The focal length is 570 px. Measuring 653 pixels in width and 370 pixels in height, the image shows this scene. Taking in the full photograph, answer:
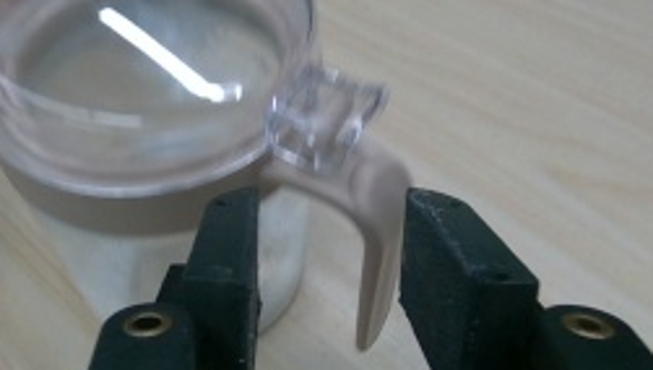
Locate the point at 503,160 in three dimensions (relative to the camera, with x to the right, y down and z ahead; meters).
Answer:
(0.073, -0.010, 0.241)

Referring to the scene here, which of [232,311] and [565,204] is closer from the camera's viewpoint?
[232,311]

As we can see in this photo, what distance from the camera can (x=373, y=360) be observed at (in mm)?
184

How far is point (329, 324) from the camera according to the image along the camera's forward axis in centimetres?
19.0

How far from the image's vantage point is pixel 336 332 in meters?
0.189

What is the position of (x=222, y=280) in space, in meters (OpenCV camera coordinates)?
(-0.014, 0.012, 0.072)

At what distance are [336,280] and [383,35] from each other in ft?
0.455

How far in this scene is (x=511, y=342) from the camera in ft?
0.245

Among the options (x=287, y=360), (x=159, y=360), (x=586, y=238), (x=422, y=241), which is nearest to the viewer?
(x=159, y=360)

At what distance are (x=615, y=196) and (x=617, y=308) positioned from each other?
5.1 centimetres

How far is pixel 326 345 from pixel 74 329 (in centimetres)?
8.4

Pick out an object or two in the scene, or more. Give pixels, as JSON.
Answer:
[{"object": "side handle", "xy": [368, 238]}]

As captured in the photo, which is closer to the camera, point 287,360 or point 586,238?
point 287,360

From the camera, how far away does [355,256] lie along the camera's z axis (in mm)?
207

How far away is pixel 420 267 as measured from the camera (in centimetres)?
9.2

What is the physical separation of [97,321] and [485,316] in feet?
0.492

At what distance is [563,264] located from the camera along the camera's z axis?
0.213m

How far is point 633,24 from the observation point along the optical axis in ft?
0.998
